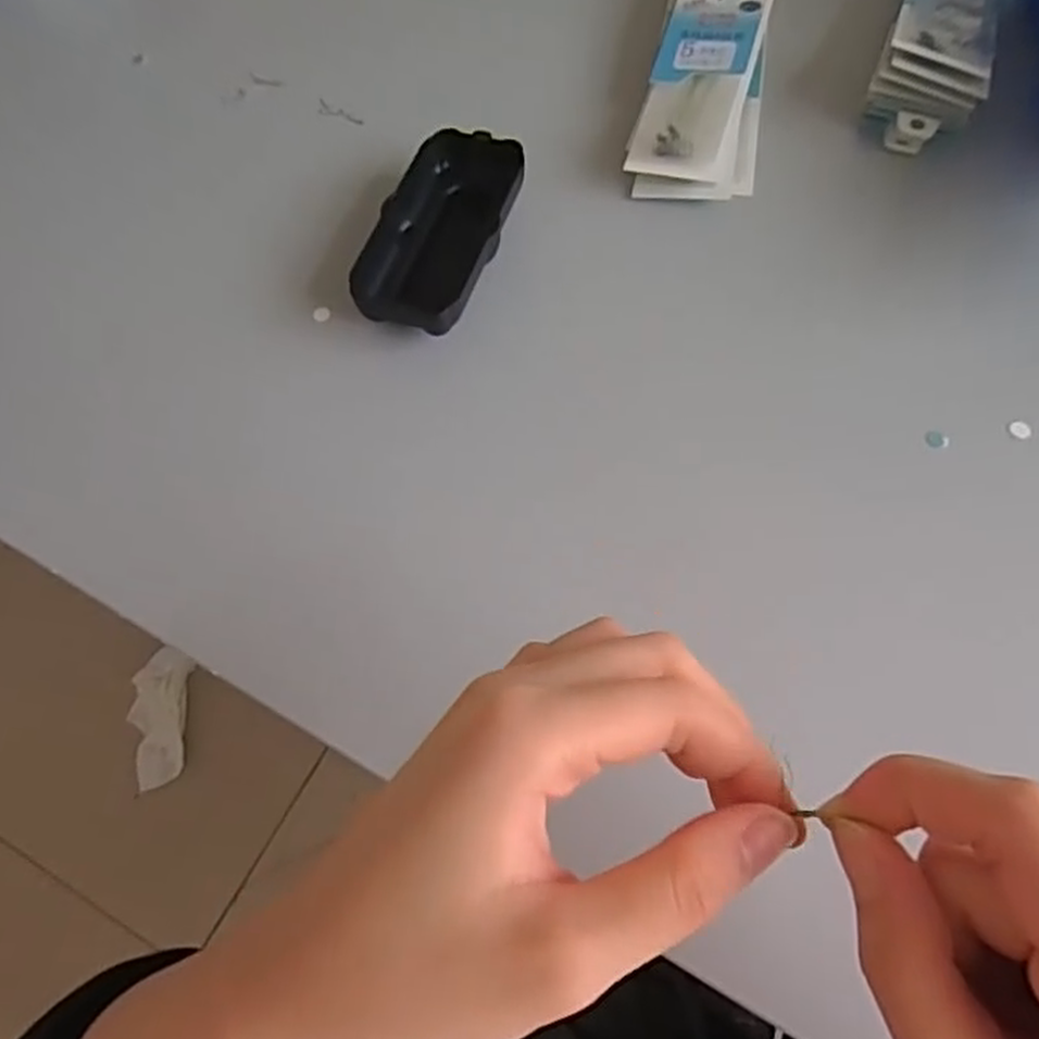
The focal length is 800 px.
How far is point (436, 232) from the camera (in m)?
0.361
